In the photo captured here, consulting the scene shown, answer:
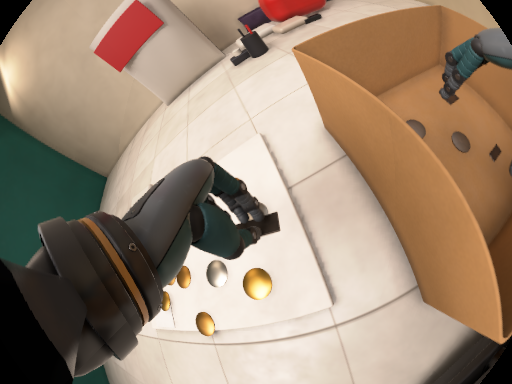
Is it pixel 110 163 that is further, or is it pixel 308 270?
pixel 110 163

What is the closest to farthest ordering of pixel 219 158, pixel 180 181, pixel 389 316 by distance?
1. pixel 180 181
2. pixel 389 316
3. pixel 219 158

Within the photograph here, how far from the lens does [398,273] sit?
8.31 inches

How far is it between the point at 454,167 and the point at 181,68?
1.42m

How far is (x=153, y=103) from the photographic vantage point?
54.28 inches

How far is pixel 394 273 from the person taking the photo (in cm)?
21.5

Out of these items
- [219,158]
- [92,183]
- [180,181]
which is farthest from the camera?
[92,183]

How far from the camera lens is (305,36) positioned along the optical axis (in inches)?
24.90

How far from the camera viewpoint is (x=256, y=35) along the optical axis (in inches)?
25.61

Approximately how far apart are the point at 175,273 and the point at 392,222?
31.4 cm

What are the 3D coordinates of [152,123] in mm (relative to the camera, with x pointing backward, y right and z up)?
(-1294, -906, 600)

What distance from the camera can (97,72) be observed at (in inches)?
34.03

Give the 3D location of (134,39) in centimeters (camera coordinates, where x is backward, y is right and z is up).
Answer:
(-61.3, -74.6, 93.7)

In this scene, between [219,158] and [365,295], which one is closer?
[365,295]

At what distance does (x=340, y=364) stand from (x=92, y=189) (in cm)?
262.3

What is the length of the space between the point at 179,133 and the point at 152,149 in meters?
0.32

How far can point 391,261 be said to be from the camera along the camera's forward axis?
0.23 metres

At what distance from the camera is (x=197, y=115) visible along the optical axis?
795mm

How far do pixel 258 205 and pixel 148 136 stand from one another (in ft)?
4.57

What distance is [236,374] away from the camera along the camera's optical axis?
10.29 inches

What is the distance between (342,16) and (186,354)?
1678 millimetres

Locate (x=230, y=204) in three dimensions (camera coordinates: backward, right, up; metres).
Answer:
(-0.197, -0.029, -0.014)

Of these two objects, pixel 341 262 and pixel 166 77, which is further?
pixel 166 77
